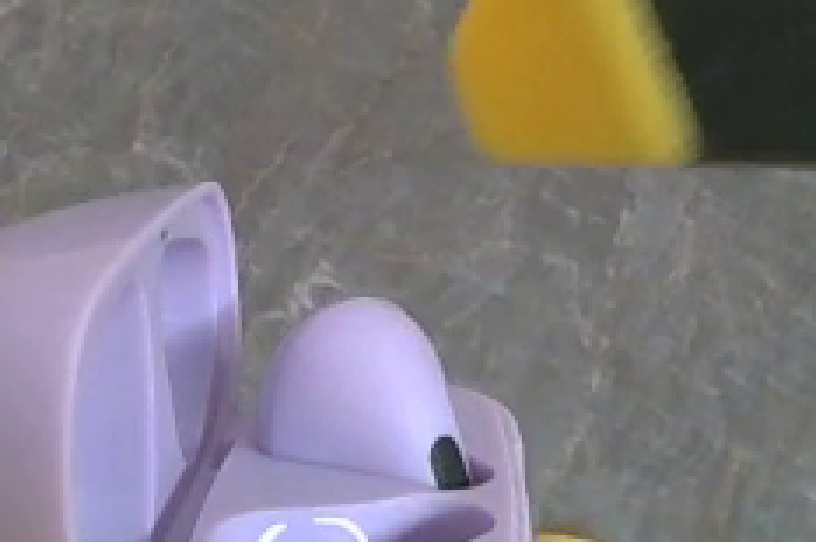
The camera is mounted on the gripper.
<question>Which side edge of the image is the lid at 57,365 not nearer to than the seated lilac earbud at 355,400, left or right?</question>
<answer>Right</answer>
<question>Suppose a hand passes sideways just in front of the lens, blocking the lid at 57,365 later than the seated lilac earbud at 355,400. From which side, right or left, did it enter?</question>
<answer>Right</answer>
